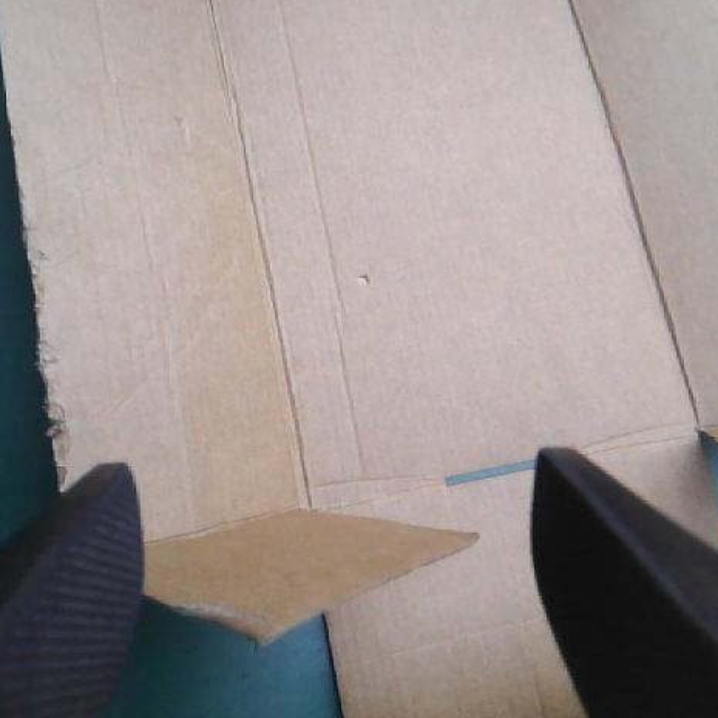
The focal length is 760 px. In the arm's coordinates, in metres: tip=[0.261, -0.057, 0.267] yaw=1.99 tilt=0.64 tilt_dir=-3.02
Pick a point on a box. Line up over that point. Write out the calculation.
Box: pixel (426, 209)
Spot straight below the gripper: (234, 509)
Offset right in the picture ≈ 0.089 m
Offset up in the picture ≈ 0.131 m
Picture right, in the arm's axes = (cos(yaw), sin(yaw)) = (cos(1.99), sin(1.99)) = (-0.407, 0.913)
Picture up, in the arm's axes = (-sin(yaw), cos(yaw)) = (-0.913, -0.407)
Move = offset right × picture right + offset up × picture up = 0.089 × (-0.407, 0.913) + 0.131 × (-0.913, -0.407) = (-0.156, 0.028) m
Goal = tip + move = (0.261, -0.057) + (-0.156, 0.028) = (0.105, -0.029) m
Length of the move = √((-0.156)² + 0.028²) = 0.158 m
Lined up before the move (within 0.02 m)? 0.158 ≥ 0.02, so no
